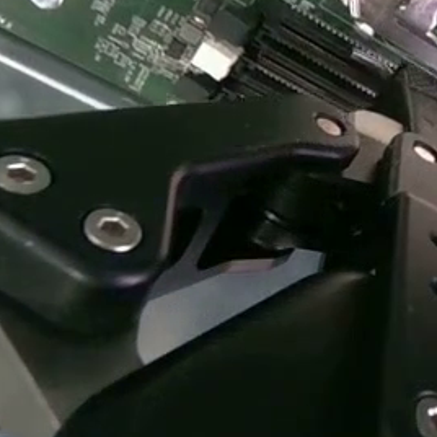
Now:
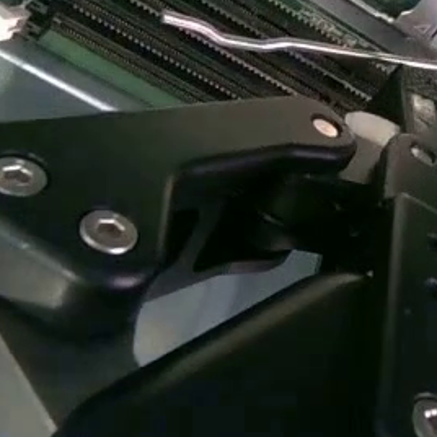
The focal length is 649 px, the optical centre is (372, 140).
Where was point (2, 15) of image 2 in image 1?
hidden
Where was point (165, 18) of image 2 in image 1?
hidden
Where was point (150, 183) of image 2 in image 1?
on the gripper
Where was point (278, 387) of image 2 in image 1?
on the gripper
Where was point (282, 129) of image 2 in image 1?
on the gripper
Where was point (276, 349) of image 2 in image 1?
on the gripper
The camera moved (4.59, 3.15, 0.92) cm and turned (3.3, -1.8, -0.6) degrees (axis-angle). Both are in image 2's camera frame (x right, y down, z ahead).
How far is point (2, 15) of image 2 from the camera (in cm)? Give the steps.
Match in image 1: hidden, so can't triangulate
Depth ≈ 14.9 cm
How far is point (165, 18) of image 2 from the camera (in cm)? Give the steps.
Match in image 1: hidden, so can't triangulate
Depth ≈ 16.3 cm
